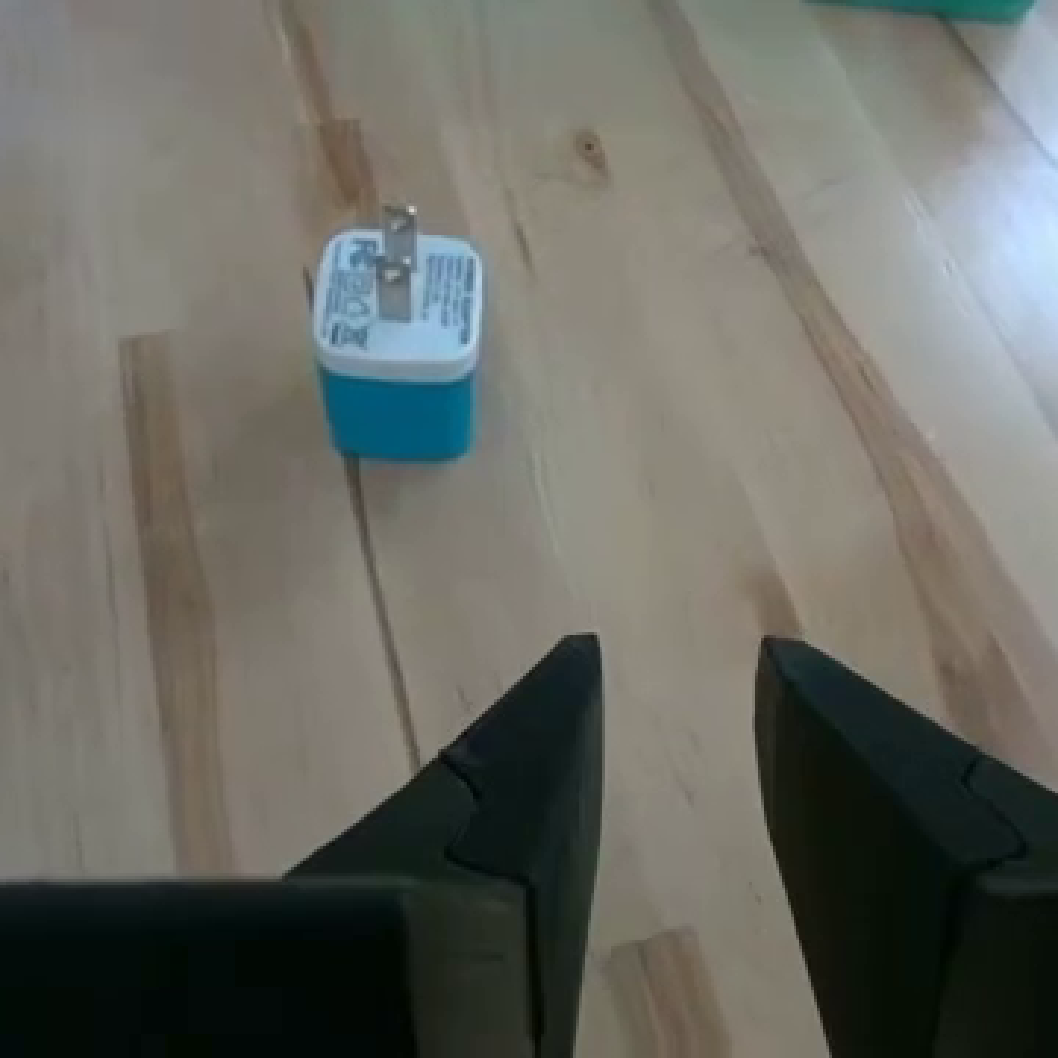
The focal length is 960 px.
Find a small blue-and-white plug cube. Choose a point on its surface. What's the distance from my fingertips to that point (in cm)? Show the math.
Where the fingertips would meet: at (702, 695), depth: about 10.9 cm
Small blue-and-white plug cube: at (395, 348), depth: about 18.4 cm
Ahead = object depth - fingertip depth = 18.4 - 10.9 = 7.5 cm
Right of the fingertips: about -5.2 cm
Down from the fingertips: about -5.4 cm
Distance = sqrt(ahead^2 + right^2 + down^2) = sqrt(7.5^2 + (-5.2)^2 + (-5.4)^2) = 10.6 cm
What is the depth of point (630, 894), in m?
0.179
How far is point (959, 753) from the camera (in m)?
0.078
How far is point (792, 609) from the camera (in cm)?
21.3
